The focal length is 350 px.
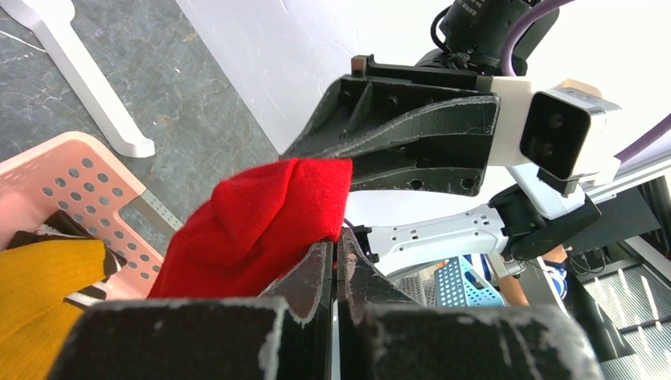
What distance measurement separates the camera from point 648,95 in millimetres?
643

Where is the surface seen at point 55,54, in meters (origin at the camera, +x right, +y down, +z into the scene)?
(-0.288, -0.139, 0.359)

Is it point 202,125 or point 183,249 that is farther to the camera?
point 202,125

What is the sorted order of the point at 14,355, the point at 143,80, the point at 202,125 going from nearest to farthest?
the point at 14,355 < the point at 143,80 < the point at 202,125

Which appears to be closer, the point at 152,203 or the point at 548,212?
the point at 152,203

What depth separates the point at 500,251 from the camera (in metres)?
0.486

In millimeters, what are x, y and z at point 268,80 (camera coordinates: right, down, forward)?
(-138, -228, 725)

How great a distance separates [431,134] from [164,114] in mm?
411

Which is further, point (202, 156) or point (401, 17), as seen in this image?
point (401, 17)

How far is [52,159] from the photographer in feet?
0.838

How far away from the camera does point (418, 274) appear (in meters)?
0.915

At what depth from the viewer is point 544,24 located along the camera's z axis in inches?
10.02

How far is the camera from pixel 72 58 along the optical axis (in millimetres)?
362

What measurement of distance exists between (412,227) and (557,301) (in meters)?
0.676

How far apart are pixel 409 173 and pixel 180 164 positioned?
14.16 inches

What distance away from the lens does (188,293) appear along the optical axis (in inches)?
5.53

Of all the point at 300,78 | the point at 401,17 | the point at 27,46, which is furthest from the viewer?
the point at 300,78

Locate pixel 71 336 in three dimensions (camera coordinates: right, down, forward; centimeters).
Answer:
(-2.5, 1.4, 3.2)

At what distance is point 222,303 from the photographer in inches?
1.31

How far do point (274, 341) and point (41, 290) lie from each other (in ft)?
0.878

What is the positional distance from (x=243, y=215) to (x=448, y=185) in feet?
0.438

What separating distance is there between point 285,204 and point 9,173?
0.625ft

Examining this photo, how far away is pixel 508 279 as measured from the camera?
1015 mm
